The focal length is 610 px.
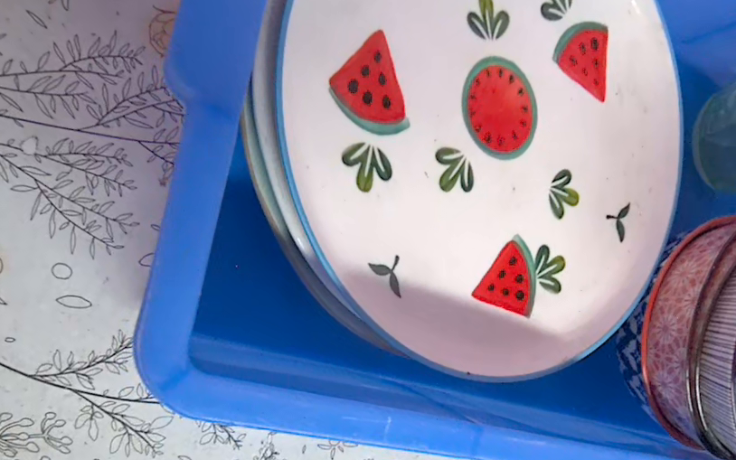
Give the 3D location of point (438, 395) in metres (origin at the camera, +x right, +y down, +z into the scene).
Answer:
(0.030, 0.066, 0.246)

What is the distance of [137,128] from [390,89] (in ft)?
0.327

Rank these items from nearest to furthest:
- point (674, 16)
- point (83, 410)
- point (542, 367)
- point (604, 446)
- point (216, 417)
point (216, 417), point (604, 446), point (83, 410), point (542, 367), point (674, 16)

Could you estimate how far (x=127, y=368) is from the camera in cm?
24.8

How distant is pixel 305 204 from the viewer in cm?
23.4

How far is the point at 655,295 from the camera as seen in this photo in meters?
0.286

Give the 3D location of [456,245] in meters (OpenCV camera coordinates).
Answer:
(0.040, 0.008, 0.268)

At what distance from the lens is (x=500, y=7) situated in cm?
28.4

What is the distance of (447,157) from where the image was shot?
0.269 metres

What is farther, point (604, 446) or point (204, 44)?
point (604, 446)

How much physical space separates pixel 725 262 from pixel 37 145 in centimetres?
28.7

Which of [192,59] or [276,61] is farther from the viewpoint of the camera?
[276,61]

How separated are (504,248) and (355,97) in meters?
0.090

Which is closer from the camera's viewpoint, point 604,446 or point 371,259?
point 604,446

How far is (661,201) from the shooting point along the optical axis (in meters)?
0.305

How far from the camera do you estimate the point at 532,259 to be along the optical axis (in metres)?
0.283

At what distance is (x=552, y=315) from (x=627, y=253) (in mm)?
55

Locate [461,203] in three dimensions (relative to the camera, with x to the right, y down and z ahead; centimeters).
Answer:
(4.2, -0.9, 27.1)

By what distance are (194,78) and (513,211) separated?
16.0cm

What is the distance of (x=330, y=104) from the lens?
0.818ft

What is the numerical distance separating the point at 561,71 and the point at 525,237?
0.076 m

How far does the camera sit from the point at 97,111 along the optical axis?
25.1cm

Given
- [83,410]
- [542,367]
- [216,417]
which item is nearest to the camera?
[216,417]
